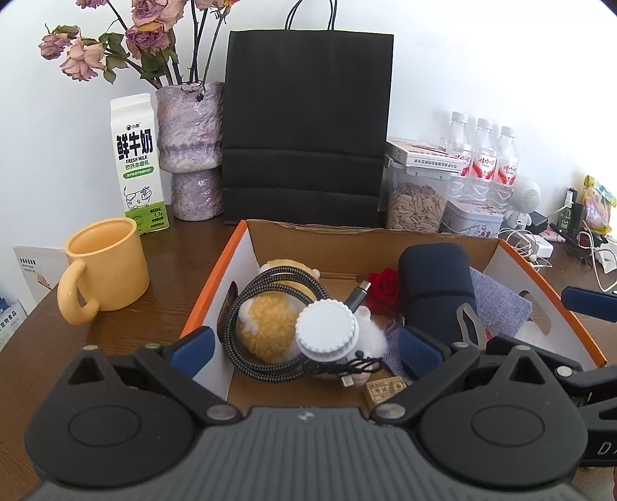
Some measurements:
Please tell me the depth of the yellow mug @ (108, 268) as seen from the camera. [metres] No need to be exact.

Somewhere near 0.25 metres.

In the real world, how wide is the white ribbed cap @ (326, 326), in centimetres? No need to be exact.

Maybe 4 centimetres.

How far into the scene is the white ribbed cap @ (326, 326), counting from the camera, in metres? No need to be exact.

About 0.17 metres from the camera.

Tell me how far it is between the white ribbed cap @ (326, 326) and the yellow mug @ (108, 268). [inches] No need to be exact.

Just about 9 inches.

